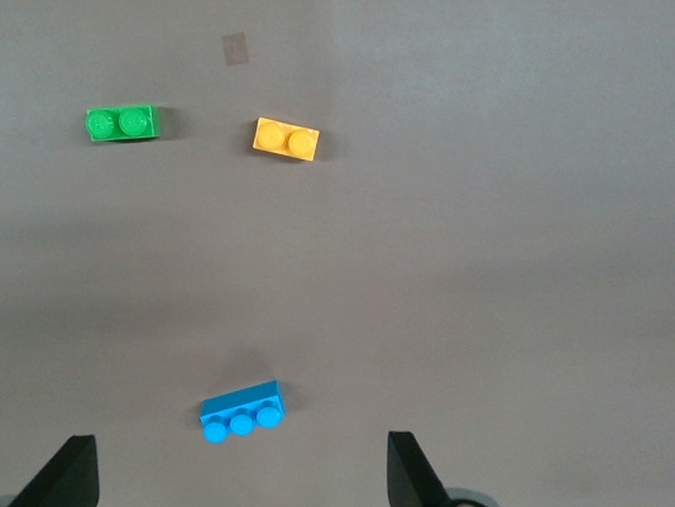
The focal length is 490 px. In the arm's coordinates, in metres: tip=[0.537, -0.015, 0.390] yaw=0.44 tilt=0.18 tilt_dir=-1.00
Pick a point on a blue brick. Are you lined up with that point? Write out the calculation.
Blue brick: pixel (237, 412)
Where the gripper would land: (257, 221)
Gap right in the image ≈ -0.029 m
Gap up in the image ≈ -0.216 m
Image right, in the arm's axes = (cos(yaw), sin(yaw)) = (cos(0.44), sin(0.44)) = (0.905, 0.426)
Image up, in the arm's axes = (-sin(yaw), cos(yaw)) = (-0.426, 0.905)
Move = gap right · image right + gap up · image up = -0.029 · (0.905, 0.426) + (-0.216) · (-0.426, 0.905) = (0.066, -0.208) m
Target = tip + move = (0.537, -0.015) + (0.066, -0.208) = (0.603, -0.223) m
Length of the move = √(0.066² + (-0.208)²) = 0.218 m
Lined up (within 0.02 m)? 0.218 ≥ 0.02, so no
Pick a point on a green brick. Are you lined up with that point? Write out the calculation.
Green brick: pixel (118, 122)
Where the gripper would land: (257, 221)
Gap right in the image ≈ -0.132 m
Gap up in the image ≈ 0.109 m
Image right, in the arm's axes = (cos(yaw), sin(yaw)) = (cos(0.44), sin(0.44)) = (0.905, 0.426)
Image up, in the arm's axes = (-sin(yaw), cos(yaw)) = (-0.426, 0.905)
Move = gap right · image right + gap up · image up = -0.132 · (0.905, 0.426) + 0.109 · (-0.426, 0.905) = (-0.166, 0.042) m
Target = tip + move = (0.537, -0.015) + (-0.166, 0.042) = (0.371, 0.027) m
Length of the move = √((-0.166)² + 0.042²) = 0.171 m
Lined up (within 0.02 m)? 0.171 ≥ 0.02, so no
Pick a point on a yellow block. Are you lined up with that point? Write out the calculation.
Yellow block: pixel (281, 138)
Where the gripper would land: (257, 221)
Gap right in the image ≈ 0.027 m
Gap up in the image ≈ 0.090 m
Image right, in the arm's axes = (cos(yaw), sin(yaw)) = (cos(0.44), sin(0.44)) = (0.905, 0.426)
Image up, in the arm's axes = (-sin(yaw), cos(yaw)) = (-0.426, 0.905)
Move = gap right · image right + gap up · image up = 0.027 · (0.905, 0.426) + 0.090 · (-0.426, 0.905) = (-0.014, 0.093) m
Target = tip + move = (0.537, -0.015) + (-0.014, 0.093) = (0.523, 0.078) m
Length of the move = √((-0.014)² + 0.093²) = 0.094 m
Lined up (within 0.02 m)? 0.094 ≥ 0.02, so no
